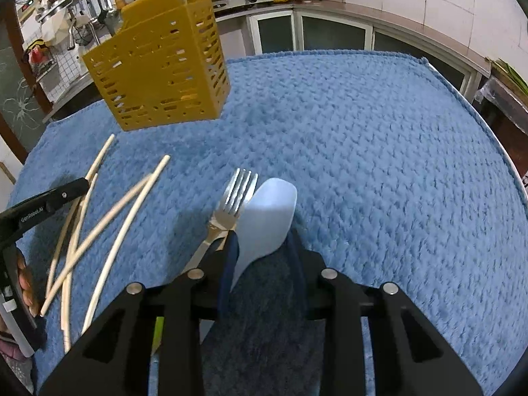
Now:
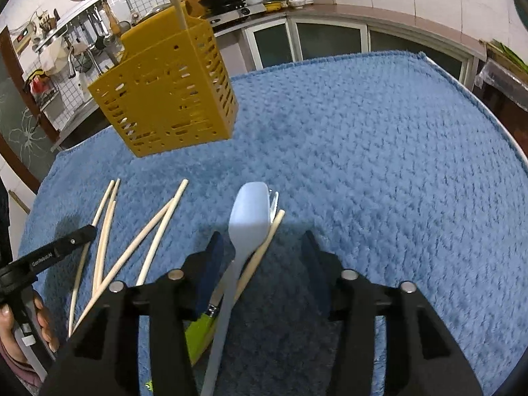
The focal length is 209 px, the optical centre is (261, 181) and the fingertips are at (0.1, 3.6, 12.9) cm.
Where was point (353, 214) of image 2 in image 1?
[335, 205]
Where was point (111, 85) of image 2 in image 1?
[105, 55]
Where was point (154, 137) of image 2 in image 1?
[142, 111]
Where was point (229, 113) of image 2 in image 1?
[219, 94]
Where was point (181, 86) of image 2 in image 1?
[174, 61]
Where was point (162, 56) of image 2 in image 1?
[159, 29]
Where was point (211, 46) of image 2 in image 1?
[210, 24]
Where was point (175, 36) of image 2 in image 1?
[173, 11]
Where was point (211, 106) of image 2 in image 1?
[202, 84]
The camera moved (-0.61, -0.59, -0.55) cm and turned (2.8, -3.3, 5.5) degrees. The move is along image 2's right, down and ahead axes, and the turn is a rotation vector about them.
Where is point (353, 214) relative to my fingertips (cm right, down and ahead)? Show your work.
Match in image 1: (335, 205)
Lens distortion: small
Corrected for the turn = (335, 205) rotated by (-2.8, 3.3, -5.5) degrees = (352, 208)
Shift in y = 208 - 214 = -6 px, too small to triangulate
Depth: about 14.2 cm
Right of the camera: about 6.8 cm
Down from the camera: about 2.5 cm
From the fingertips = (right, down, depth) - fingertips = (6.8, 2.5, 14.2) - (0.1, 3.6, 12.9) = (6.7, -1.1, 1.3) cm
Would the fingertips close on that exact spot? no
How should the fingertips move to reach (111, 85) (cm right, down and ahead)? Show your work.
Match in image 1: (105, 55)
Lens distortion: too large to triangulate
Depth: about 16.9 cm
Right of the camera: about -16.6 cm
Down from the camera: about -10.7 cm
From the fingertips = (right, down, depth) - fingertips = (-16.6, -10.7, 16.9) - (0.1, 3.6, 12.9) = (-16.7, -14.3, 4.0) cm
Would the fingertips close on that exact spot? no
